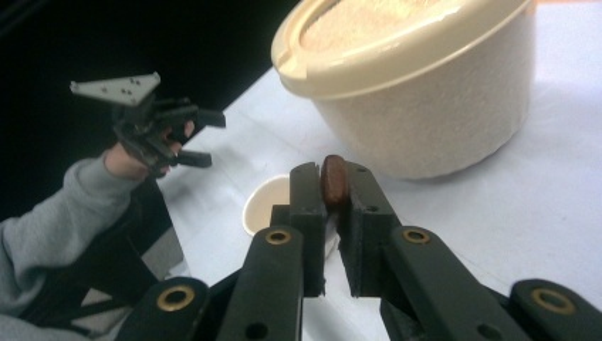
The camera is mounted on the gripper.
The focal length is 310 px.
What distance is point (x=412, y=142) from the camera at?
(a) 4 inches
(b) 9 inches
(b)
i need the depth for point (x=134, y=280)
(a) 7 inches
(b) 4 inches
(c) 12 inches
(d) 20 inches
(d)
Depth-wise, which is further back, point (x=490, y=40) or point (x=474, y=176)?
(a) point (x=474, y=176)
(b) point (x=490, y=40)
(a)
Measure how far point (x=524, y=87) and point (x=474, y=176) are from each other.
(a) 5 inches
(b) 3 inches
(b)
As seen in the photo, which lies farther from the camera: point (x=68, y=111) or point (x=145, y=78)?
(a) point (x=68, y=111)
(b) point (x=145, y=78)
(a)
